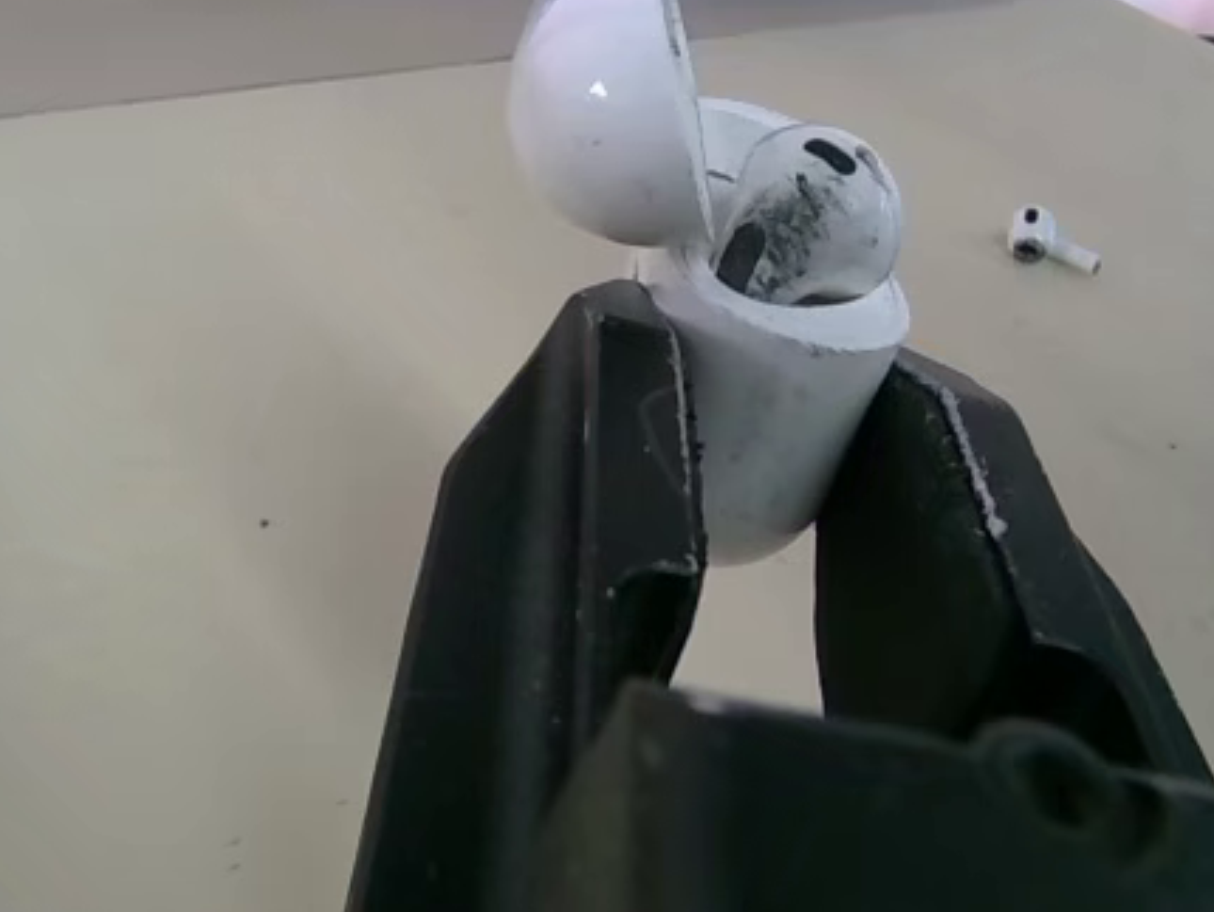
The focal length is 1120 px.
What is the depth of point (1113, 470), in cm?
24.3
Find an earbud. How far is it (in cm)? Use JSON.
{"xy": [811, 238], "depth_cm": 8.0}
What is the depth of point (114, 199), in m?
0.248
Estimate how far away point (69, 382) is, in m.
0.196
